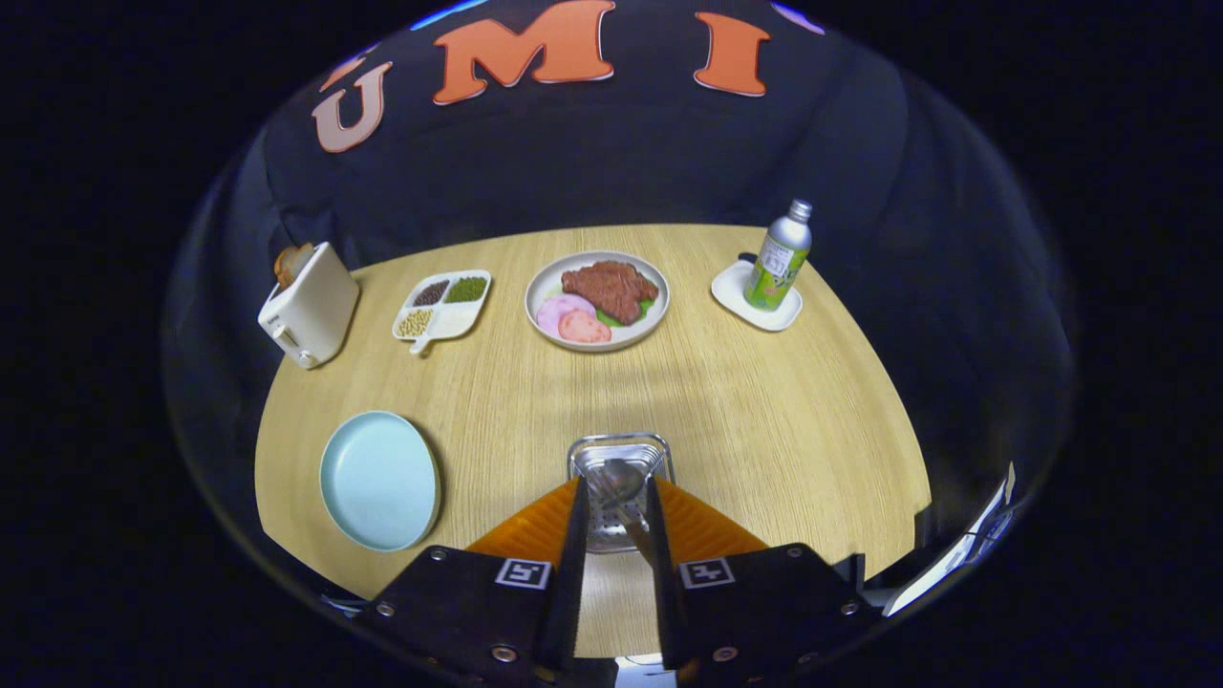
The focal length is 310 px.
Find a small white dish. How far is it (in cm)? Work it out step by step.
Pixel: (546, 285)
Opposite edges: (525, 301), (669, 301)
Span in the image = 669 - 525 = 144 px
Physical span: about 20.7 cm
Distance from the camera = focal length * physical span / span in the image = 310 * 20.7 / 144 = 44.6 cm
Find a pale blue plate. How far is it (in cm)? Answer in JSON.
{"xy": [379, 481], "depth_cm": 27.4}
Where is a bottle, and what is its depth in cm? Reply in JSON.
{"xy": [787, 240], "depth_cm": 33.0}
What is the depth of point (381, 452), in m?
0.297
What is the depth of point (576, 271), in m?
0.448
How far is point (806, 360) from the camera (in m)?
0.379
